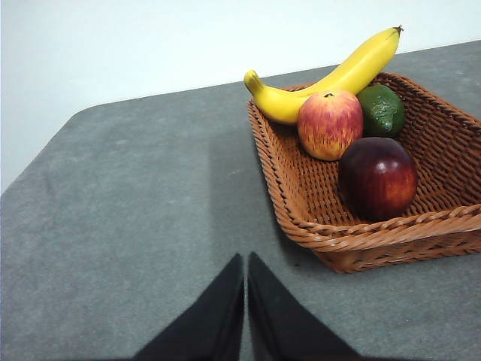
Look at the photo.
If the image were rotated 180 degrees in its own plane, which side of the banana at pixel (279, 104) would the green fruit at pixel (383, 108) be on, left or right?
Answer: Left
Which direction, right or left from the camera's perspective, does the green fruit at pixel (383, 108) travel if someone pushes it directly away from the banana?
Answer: Right
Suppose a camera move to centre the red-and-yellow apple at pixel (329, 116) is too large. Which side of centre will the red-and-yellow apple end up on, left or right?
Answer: Left
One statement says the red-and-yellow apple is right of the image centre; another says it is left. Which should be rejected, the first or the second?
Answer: The second
